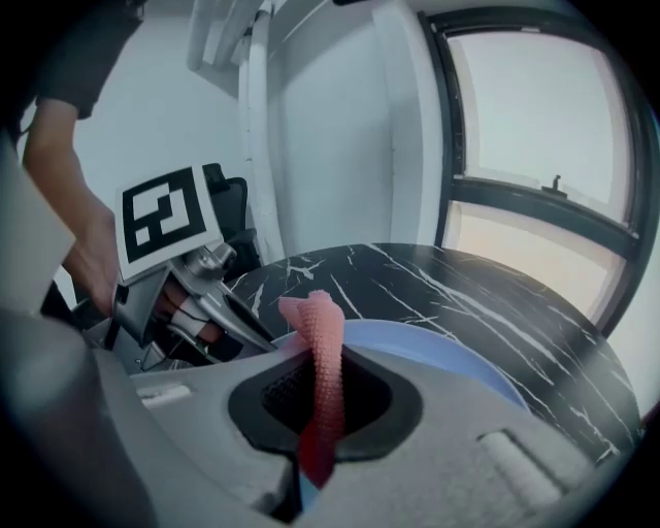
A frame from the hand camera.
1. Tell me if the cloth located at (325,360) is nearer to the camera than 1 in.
no
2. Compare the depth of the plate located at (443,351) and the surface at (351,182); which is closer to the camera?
the plate located at (443,351)
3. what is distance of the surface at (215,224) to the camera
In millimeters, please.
approx. 75 mm
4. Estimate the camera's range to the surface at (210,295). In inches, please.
approx. 3.4 in
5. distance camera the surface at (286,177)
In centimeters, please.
approx. 84.1 cm
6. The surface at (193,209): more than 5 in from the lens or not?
no
